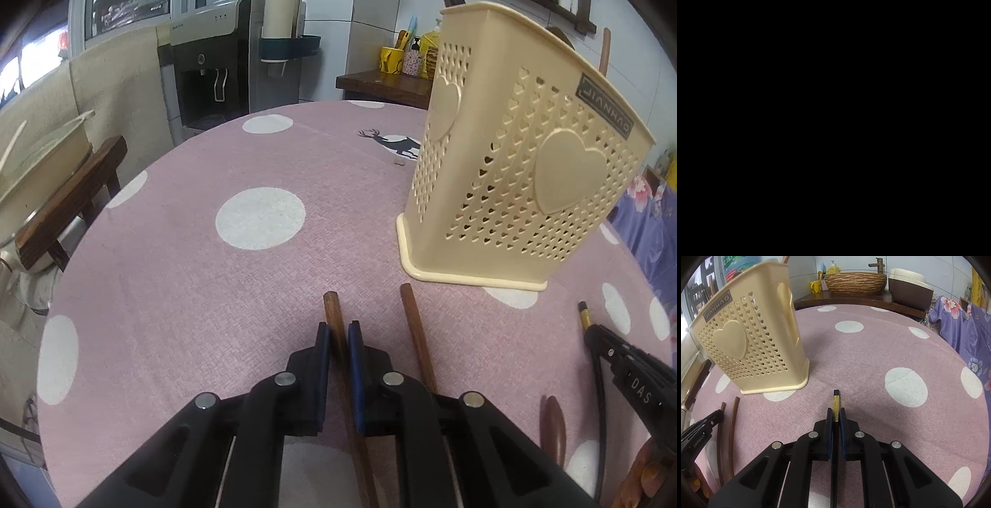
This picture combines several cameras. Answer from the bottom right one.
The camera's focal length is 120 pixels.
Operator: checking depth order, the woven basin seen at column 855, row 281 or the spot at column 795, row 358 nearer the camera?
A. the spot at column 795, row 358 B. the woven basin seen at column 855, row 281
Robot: A
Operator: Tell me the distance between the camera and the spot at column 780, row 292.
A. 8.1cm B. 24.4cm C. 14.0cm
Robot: A
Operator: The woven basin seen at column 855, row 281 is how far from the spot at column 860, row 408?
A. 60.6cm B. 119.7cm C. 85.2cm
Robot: A
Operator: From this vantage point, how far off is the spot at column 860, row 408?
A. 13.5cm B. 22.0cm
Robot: A
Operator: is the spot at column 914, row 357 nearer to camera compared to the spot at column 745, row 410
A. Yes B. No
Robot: B
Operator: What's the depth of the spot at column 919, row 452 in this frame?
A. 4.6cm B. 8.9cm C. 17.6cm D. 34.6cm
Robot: B
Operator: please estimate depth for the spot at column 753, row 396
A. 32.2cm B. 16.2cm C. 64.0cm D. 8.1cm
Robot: B
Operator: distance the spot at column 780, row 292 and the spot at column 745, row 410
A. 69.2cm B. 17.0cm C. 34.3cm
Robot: B
